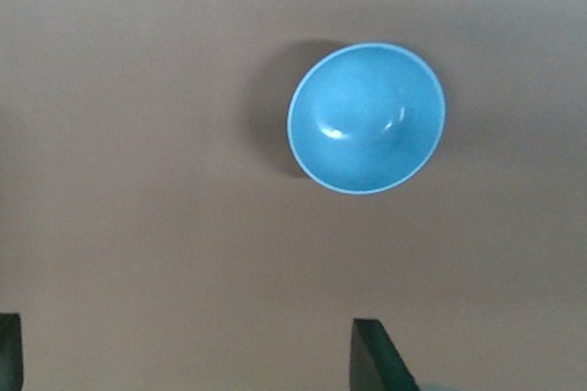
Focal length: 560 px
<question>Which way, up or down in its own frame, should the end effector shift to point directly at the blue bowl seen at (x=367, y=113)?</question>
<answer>up</answer>
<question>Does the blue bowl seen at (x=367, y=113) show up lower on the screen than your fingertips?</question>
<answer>no</answer>
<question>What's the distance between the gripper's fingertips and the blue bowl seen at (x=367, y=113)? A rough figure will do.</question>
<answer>~396 millimetres</answer>
